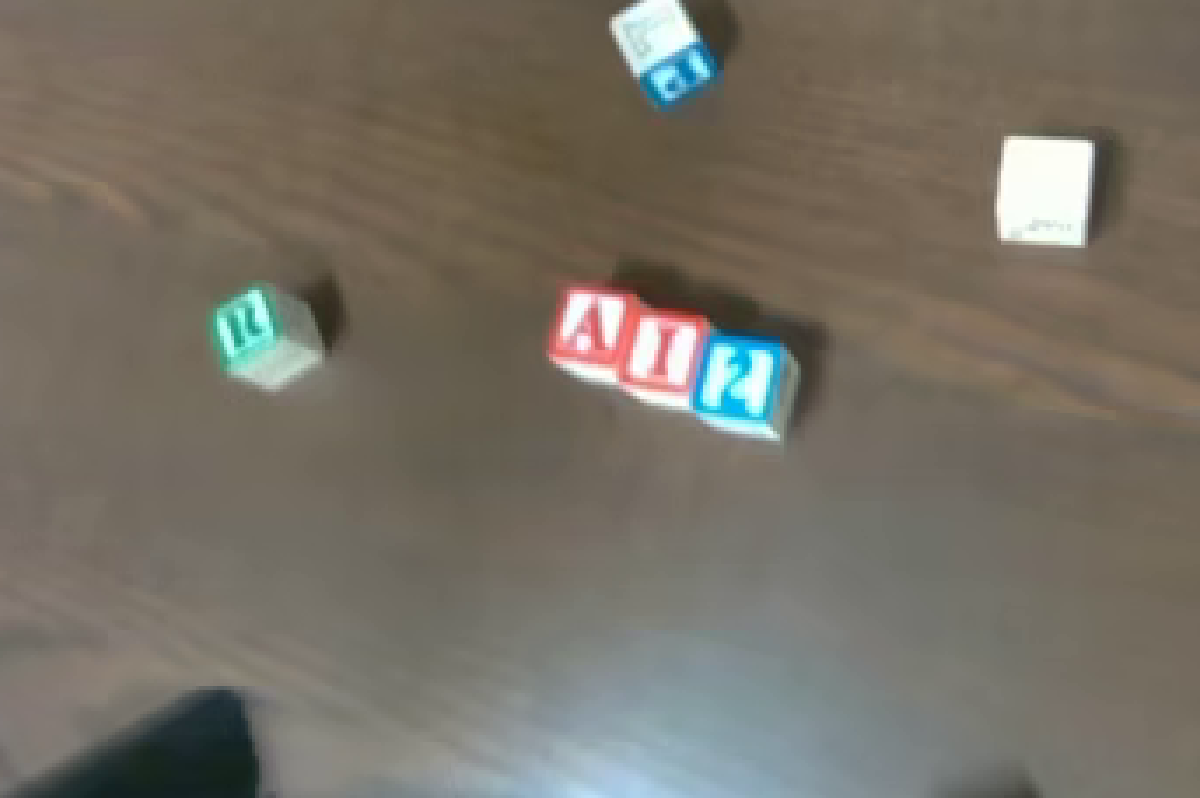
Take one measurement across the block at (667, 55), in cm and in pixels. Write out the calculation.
Actual span ≈ 4.0 cm
Edge pixels: (638, 6), (690, 93)
Apparent span = √((690 - 638)² + (93 - 6)²) = 101 px
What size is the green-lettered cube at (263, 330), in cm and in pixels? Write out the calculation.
Actual span ≈ 4.2 cm
Edge pixels: (244, 291), (289, 382)
Apparent span = √((289 - 244)² + (382 - 291)²) = 102 px
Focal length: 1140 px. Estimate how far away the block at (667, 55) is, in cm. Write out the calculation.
Distance from the camera = focal length × actual span / apparent span = 1140 × 4.0 / 101 = 45.1 cm
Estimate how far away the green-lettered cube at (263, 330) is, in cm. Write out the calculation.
Distance from the camera = focal length × actual span / apparent span = 1140 × 4.2 / 102 = 46.9 cm
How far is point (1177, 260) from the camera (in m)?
0.407
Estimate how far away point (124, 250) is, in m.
0.527
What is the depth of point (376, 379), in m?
0.475
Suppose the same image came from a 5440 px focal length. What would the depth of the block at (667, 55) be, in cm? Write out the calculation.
Distance from the camera = focal length × actual span / apparent span = 5440 × 4.0 / 101 = 215.4 cm
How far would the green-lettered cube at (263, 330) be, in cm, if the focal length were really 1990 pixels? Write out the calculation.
Distance from the camera = focal length × actual span / apparent span = 1990 × 4.2 / 102 = 81.9 cm
